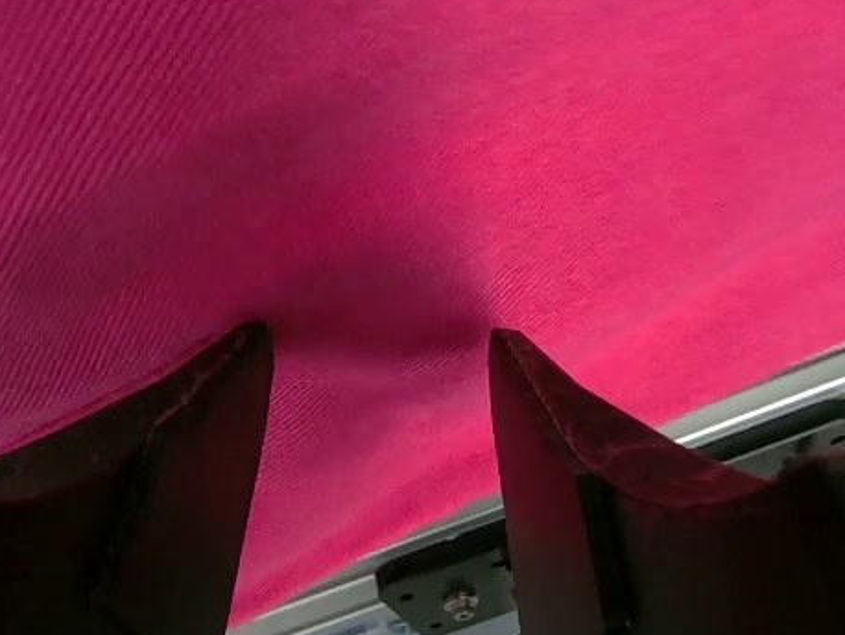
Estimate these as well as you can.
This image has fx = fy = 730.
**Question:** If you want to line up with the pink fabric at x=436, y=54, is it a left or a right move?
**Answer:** Right for the pink fabric at x=436, y=54.

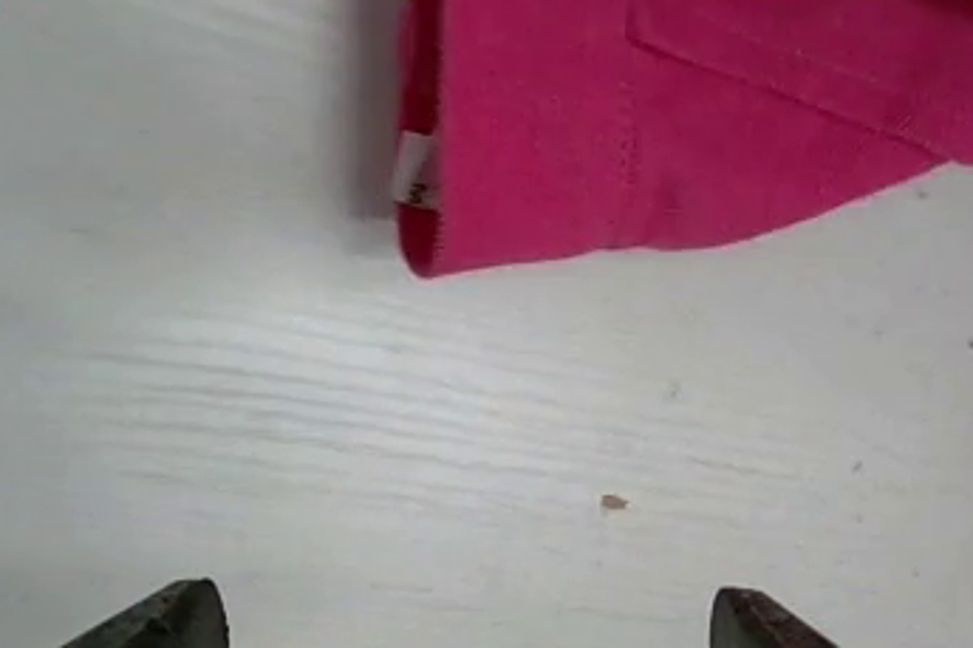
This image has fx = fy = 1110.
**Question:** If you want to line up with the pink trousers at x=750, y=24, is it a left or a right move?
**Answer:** Right for the pink trousers at x=750, y=24.

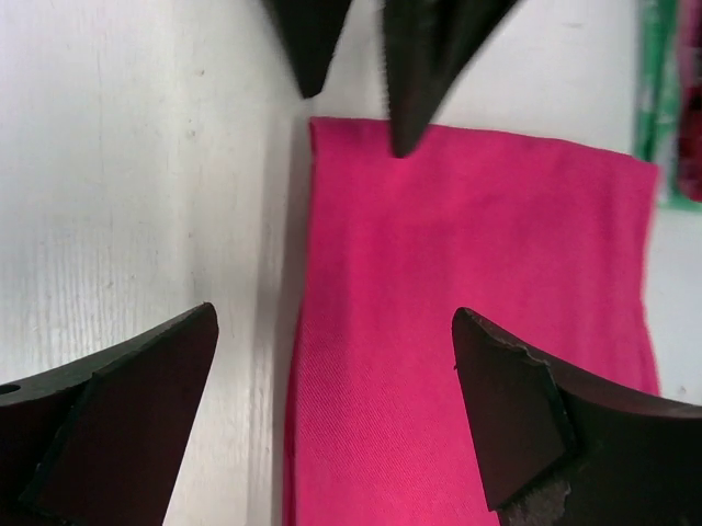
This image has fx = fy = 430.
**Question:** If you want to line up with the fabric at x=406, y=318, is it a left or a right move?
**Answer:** Right for the fabric at x=406, y=318.

